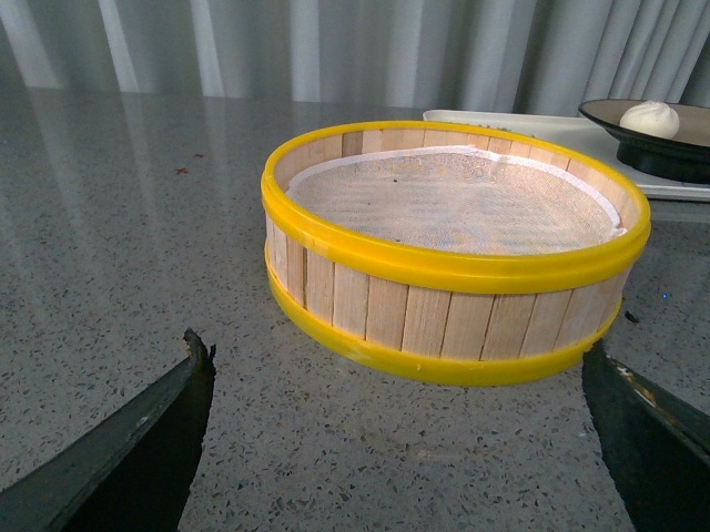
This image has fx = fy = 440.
Tell which is farther away: the point at (150, 425) or the point at (466, 116).
A: the point at (466, 116) B: the point at (150, 425)
A
Could you tell me how far apart the point at (54, 32) and the point at (466, 116) really are?
A: 12.1 in B: 25.7 in
B
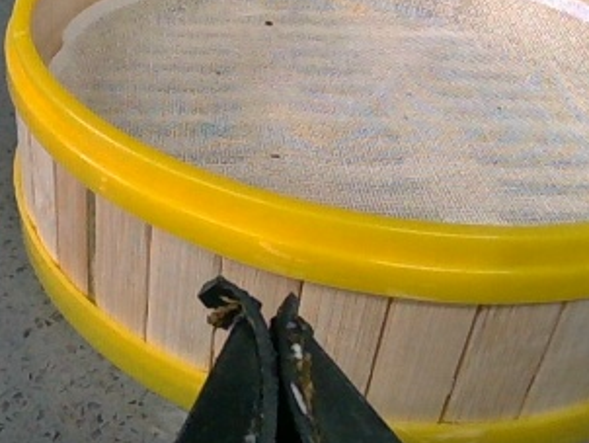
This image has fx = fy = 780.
Tell which is farther away: the point at (410, 358) or the point at (61, 330).
A: the point at (410, 358) B: the point at (61, 330)
B
Could you tell me how far apart the point at (18, 20) and the point at (61, 151) really are?
A: 1.1 in B: 1.5 in C: 2.2 in D: 3.2 in
C
